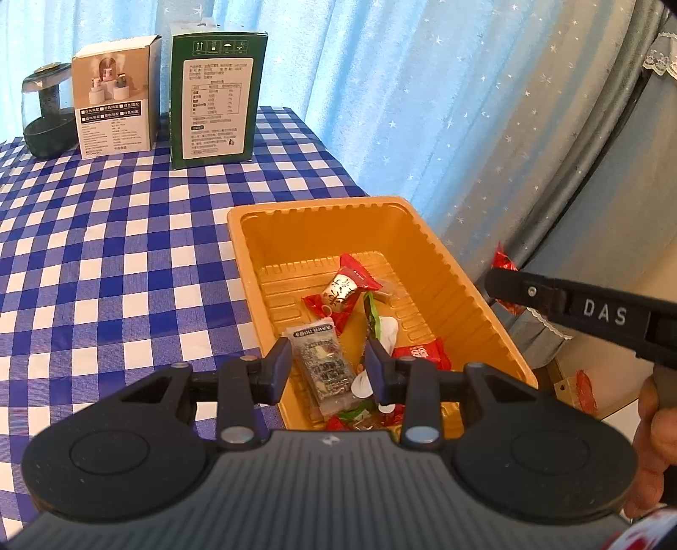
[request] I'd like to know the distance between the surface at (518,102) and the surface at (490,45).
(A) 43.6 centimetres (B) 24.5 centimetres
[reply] (B) 24.5 centimetres
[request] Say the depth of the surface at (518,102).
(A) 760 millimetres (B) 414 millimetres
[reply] (A) 760 millimetres
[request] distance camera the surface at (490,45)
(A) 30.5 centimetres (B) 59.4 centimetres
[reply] (B) 59.4 centimetres
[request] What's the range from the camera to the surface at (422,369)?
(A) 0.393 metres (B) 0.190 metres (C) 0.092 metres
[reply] (C) 0.092 metres
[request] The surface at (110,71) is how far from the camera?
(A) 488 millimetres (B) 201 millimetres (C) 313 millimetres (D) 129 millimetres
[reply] (C) 313 millimetres
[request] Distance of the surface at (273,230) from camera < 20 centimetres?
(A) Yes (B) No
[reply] (B) No
